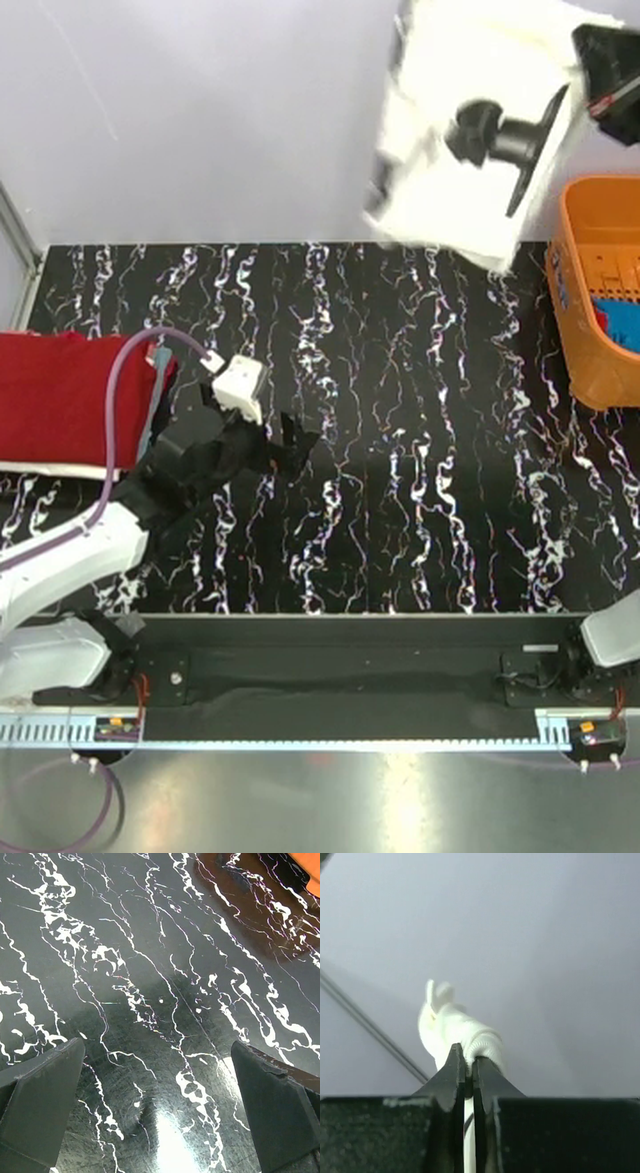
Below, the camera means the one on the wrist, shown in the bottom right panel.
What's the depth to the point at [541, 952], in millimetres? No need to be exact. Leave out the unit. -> 533
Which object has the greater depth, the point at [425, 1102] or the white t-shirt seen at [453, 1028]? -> white t-shirt seen at [453, 1028]
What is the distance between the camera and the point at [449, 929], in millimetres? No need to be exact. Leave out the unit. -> 565
